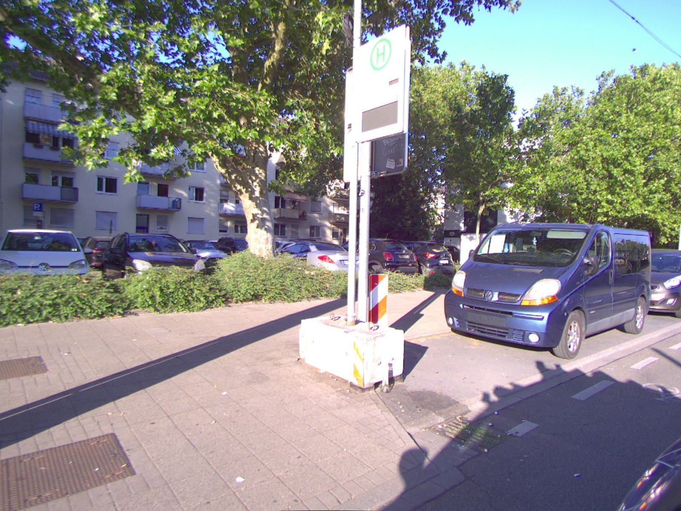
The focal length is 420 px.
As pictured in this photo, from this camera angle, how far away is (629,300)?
7465 mm

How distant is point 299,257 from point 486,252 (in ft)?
18.4

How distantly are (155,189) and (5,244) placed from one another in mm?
28071

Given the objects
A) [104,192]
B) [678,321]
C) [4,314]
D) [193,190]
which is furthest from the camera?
[193,190]

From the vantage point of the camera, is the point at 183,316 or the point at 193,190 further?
the point at 193,190

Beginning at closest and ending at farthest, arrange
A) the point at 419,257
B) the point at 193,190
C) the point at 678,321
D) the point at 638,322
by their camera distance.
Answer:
1. the point at 638,322
2. the point at 678,321
3. the point at 419,257
4. the point at 193,190

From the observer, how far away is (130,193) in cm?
3484

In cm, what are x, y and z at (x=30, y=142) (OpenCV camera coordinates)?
(-2281, -802, 3035)

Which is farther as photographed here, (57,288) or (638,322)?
(638,322)

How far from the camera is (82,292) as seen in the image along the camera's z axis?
22.0 feet

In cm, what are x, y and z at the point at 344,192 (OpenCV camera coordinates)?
(50, -699, 4855)

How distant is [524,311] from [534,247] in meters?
2.50

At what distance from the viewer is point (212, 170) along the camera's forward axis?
39.4m

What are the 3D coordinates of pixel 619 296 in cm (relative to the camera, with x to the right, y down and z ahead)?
(466, 66, 720)

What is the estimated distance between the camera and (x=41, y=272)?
25.3ft

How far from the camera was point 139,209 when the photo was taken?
35.4 m

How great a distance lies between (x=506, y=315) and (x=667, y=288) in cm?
687

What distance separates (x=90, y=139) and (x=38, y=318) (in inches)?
144

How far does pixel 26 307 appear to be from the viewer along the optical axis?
237 inches

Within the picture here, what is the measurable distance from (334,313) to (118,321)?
3.71m

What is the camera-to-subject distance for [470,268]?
22.5ft

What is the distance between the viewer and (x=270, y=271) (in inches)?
374

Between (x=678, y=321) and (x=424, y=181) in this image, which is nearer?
(x=678, y=321)
